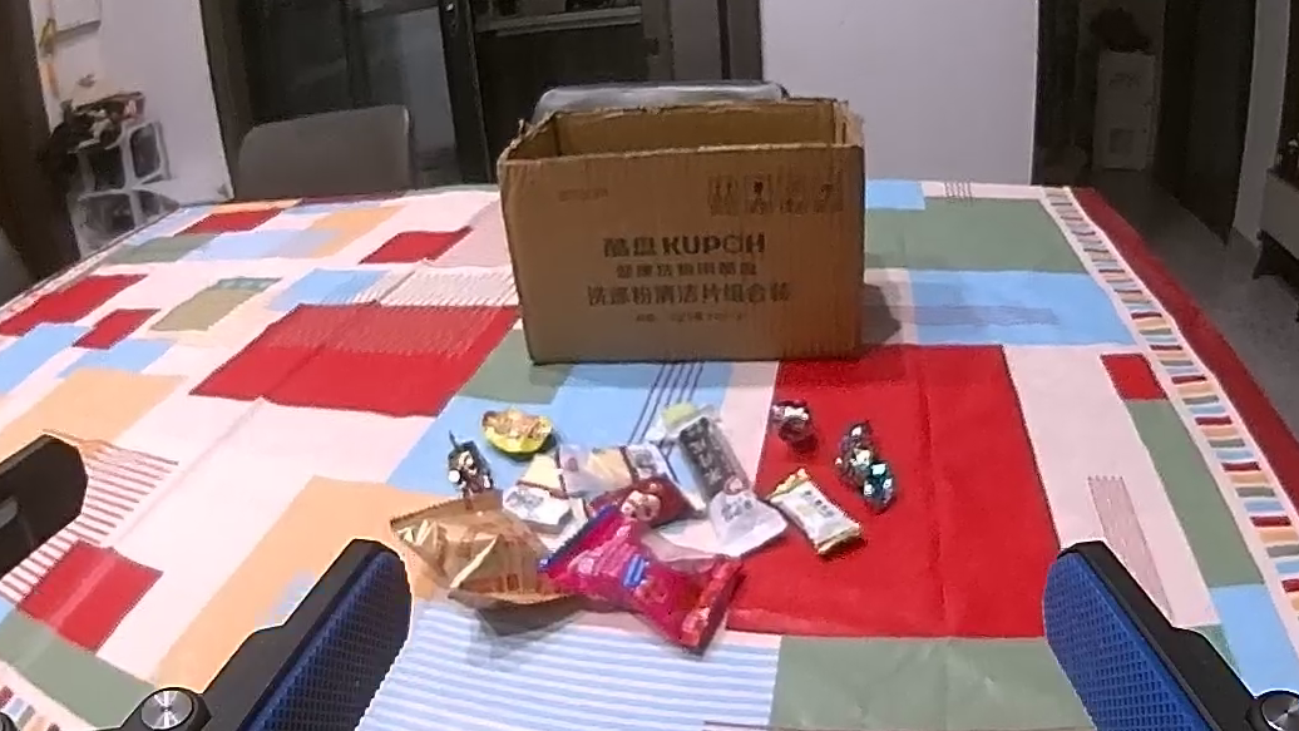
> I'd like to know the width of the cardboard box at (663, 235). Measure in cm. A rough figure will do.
23 cm.
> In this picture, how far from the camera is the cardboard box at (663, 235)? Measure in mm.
485 mm.
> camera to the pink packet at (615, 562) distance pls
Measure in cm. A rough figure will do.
32 cm.
